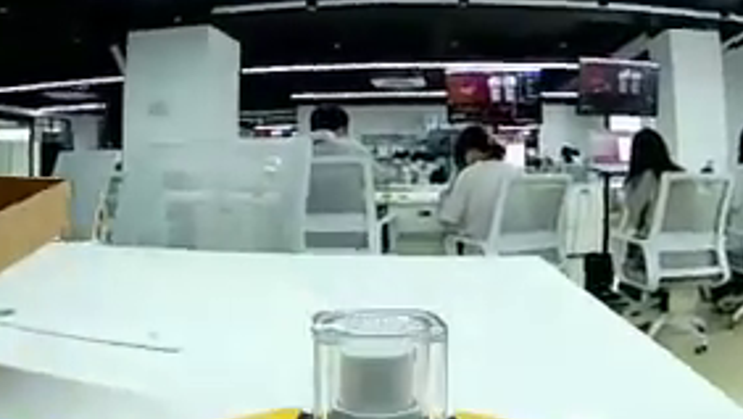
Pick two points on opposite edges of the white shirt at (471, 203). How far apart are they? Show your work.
Physical span ~ 40.9 cm
Edge pixels: (456, 234), (493, 161)
Span in pixels = sqrt((493 - 456)**2 + (234 - 161)**2) = 82 px
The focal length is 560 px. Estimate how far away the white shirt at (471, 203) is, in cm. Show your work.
Distance = focal length * physical span / span in pixels = 560 * 40.9 / 82 = 279.3 cm
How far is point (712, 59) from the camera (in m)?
4.868
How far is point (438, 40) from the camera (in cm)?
500.6
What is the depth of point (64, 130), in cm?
492.4
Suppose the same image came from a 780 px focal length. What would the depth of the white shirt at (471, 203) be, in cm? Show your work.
Distance = focal length * physical span / span in pixels = 780 * 40.9 / 82 = 389.0 cm
